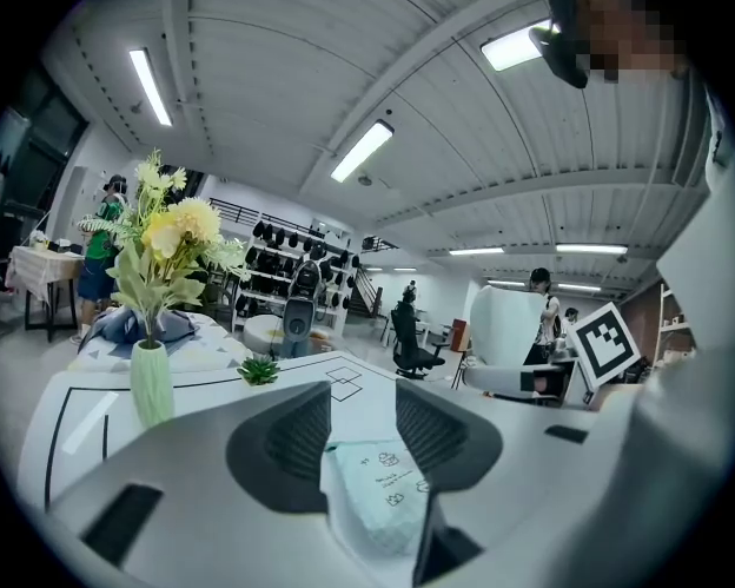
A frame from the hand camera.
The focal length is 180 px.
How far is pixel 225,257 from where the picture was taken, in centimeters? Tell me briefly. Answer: The distance between the lens and pixel 225,257 is 21.6 cm.
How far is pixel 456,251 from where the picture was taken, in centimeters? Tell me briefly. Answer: The distance between the lens and pixel 456,251 is 359.3 cm.
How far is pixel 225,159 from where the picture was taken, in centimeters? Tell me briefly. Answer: The distance between the lens and pixel 225,159 is 216.1 cm.
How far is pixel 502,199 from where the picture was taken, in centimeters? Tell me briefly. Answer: The distance between the lens and pixel 502,199 is 187.8 cm.
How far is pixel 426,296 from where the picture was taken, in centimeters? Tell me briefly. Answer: The distance between the lens and pixel 426,296 is 496.3 cm.
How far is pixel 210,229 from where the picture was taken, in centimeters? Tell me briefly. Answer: The distance between the lens and pixel 210,229 is 17.5 cm.
